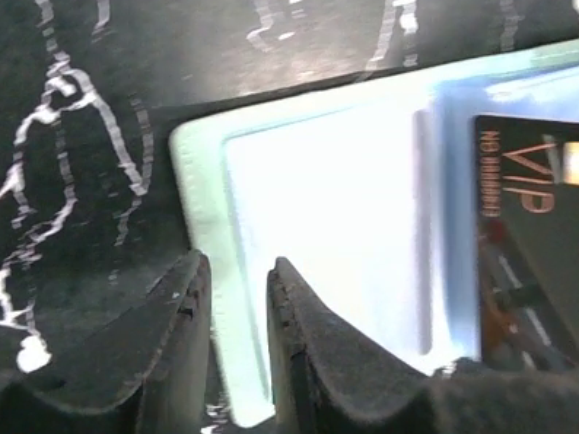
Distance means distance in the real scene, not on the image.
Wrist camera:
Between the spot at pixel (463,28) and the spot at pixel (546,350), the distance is 9 cm.
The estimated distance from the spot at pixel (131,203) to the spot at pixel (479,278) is 10 cm.
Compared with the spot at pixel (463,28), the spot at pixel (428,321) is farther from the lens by 4 cm.
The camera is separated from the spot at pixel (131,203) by 17 cm.
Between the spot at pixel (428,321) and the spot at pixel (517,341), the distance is 3 cm.
